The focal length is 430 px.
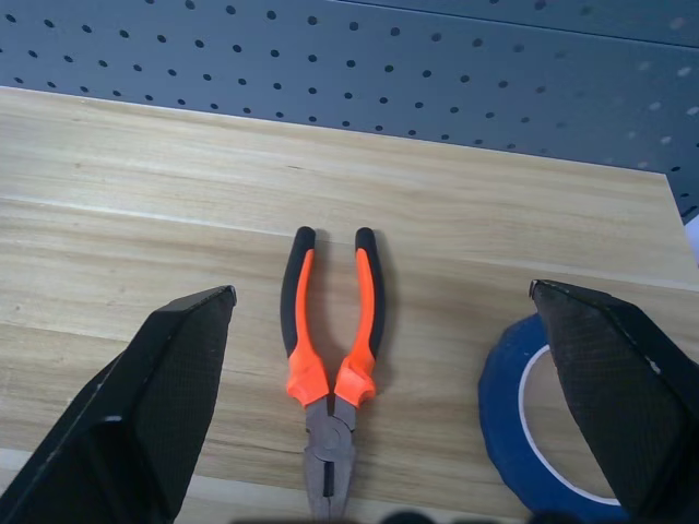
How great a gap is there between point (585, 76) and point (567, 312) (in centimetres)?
23.3

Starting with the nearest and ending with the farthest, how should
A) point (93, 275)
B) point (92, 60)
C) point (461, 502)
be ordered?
point (461, 502) < point (93, 275) < point (92, 60)

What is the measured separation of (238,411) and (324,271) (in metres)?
0.089

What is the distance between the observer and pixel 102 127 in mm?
293

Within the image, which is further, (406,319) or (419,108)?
(419,108)

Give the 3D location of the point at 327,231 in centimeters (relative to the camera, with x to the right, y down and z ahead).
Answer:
(-1.1, -1.8, 26.4)

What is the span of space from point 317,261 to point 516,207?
0.140m

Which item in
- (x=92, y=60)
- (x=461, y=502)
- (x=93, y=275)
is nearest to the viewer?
(x=461, y=502)

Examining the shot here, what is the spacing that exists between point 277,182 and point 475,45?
14.6cm

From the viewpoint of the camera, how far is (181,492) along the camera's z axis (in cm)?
7.3

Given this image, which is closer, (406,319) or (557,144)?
(406,319)

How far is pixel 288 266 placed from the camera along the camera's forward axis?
23.5cm

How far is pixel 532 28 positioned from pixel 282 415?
0.248m

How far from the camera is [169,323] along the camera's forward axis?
2.96 inches

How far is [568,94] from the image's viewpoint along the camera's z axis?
0.889ft

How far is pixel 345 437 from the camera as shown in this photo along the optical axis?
0.187 m

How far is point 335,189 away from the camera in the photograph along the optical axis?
0.282 m

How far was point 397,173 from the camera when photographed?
0.965 feet

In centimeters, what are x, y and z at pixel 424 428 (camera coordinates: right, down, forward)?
(3.9, 8.1, 20.8)

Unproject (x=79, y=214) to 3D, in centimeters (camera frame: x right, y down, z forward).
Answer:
(-16.0, -2.8, 25.6)

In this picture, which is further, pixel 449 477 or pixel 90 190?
pixel 90 190

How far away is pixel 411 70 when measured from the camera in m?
0.268

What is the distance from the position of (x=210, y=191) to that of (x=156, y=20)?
10.5cm
